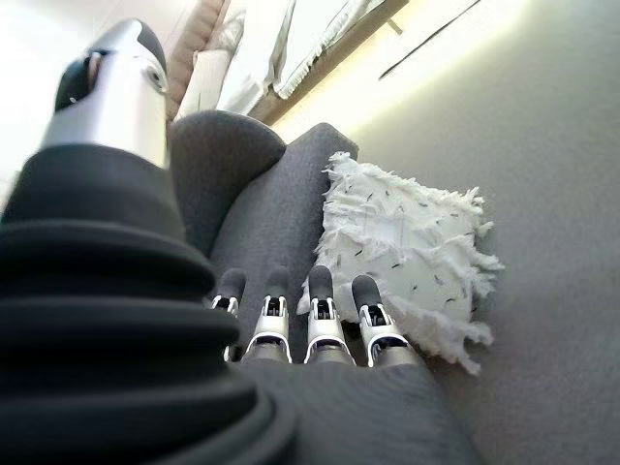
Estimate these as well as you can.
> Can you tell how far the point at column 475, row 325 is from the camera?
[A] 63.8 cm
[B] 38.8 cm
[A] 63.8 cm
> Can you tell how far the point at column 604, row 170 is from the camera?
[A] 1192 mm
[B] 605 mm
[B] 605 mm
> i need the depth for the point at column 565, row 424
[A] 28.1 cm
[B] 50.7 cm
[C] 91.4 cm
[B] 50.7 cm
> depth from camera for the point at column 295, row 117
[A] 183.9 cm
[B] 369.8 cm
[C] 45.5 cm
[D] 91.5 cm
[A] 183.9 cm
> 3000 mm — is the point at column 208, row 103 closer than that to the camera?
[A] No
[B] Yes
[B] Yes
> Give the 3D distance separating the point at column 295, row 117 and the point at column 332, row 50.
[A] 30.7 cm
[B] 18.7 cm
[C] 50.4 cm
[C] 50.4 cm
